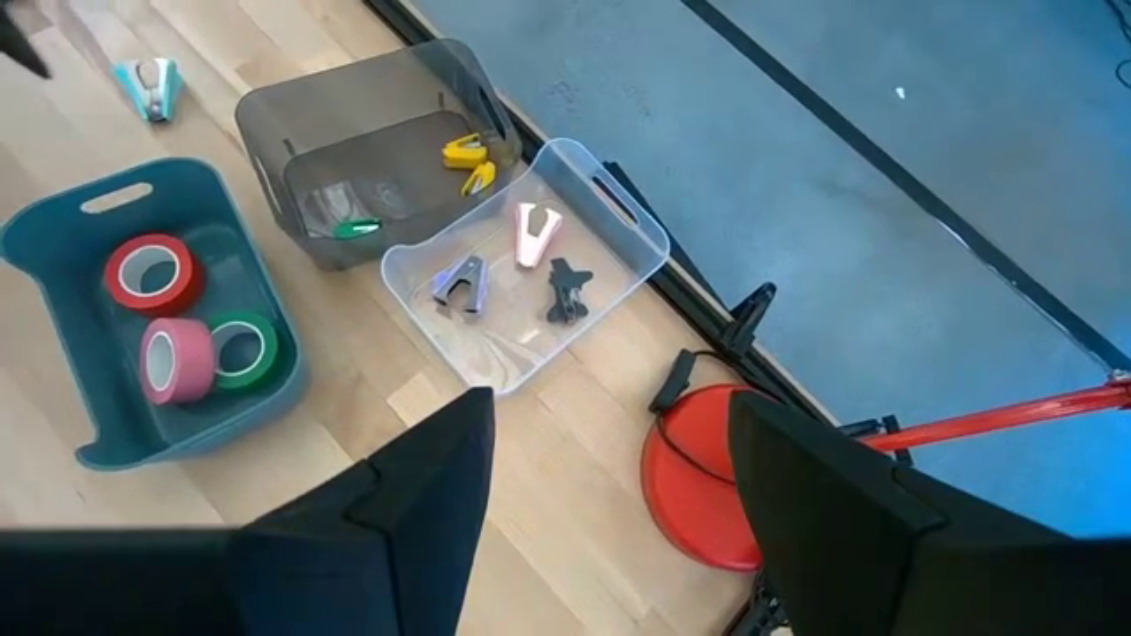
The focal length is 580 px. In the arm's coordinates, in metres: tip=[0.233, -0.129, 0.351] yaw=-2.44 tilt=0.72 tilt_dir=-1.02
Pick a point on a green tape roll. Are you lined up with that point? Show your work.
Green tape roll: pixel (241, 324)
Going straight down, the gripper lands at: (516, 498)
Gap right in the image ≈ -0.218 m
Gap up in the image ≈ 0.124 m
Image right, in the arm's axes = (cos(yaw), sin(yaw)) = (cos(-2.44), sin(-2.44)) = (-0.764, -0.645)
Image up, in the arm's axes = (-sin(yaw), cos(yaw)) = (0.645, -0.764)
Move = gap right * image right + gap up * image up = -0.218 * (-0.764, -0.645) + 0.124 * (0.645, -0.764) = (0.247, 0.046) m
Goal = tip + move = (0.233, -0.129) + (0.247, 0.046) = (0.480, -0.083) m
Distance to move = sqrt(0.247^2 + 0.046^2) = 0.251 m
Lined up (within 0.02 m)? 0.251 >= 0.02, so no
